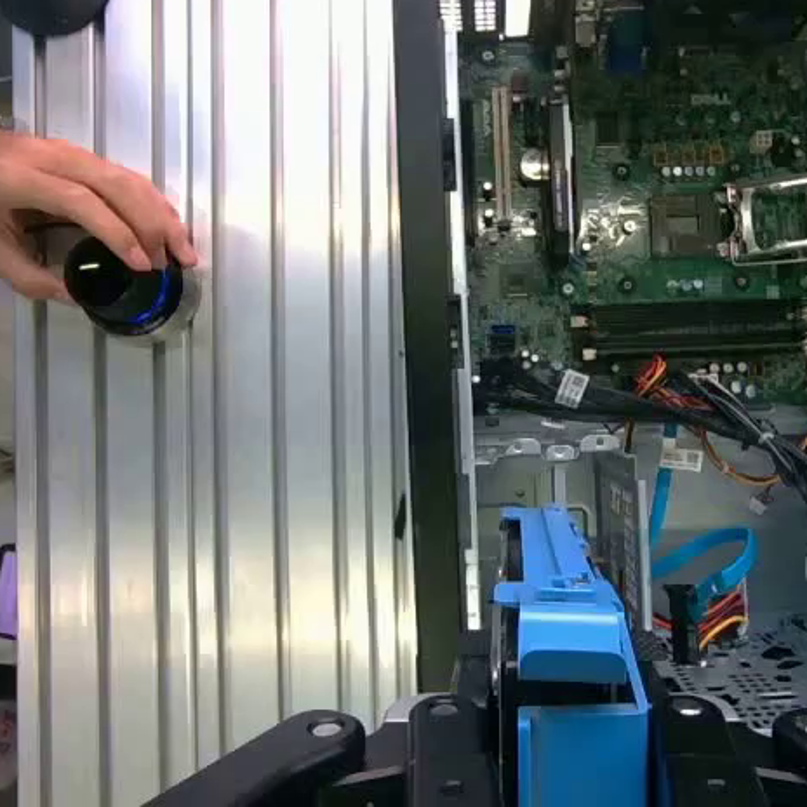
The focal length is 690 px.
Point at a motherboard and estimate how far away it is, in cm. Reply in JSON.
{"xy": [607, 141], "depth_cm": 44.9}
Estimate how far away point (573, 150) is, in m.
0.379
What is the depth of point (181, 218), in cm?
46.3
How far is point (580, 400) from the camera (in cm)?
37.4
